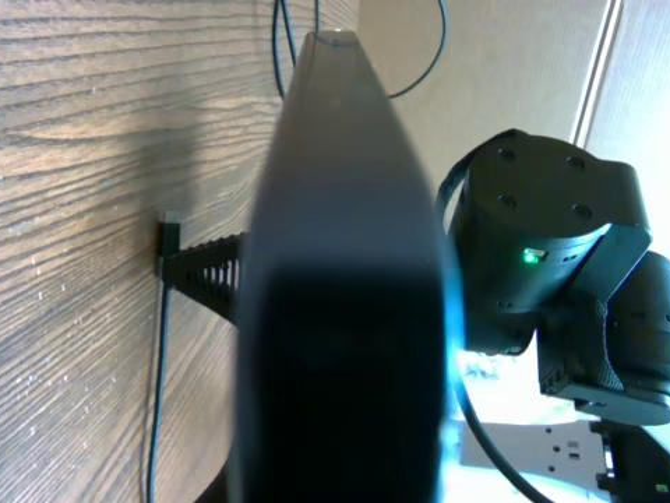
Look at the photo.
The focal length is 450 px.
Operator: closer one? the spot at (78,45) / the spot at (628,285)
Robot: spot at (78,45)
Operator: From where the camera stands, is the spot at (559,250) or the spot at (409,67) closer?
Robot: spot at (559,250)
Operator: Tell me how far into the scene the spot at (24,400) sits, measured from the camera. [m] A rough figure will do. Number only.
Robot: 0.17
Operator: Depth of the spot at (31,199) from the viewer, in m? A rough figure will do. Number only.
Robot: 0.16
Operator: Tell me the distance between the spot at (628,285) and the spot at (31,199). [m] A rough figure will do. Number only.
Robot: 0.28
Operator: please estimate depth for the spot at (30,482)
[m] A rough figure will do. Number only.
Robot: 0.18
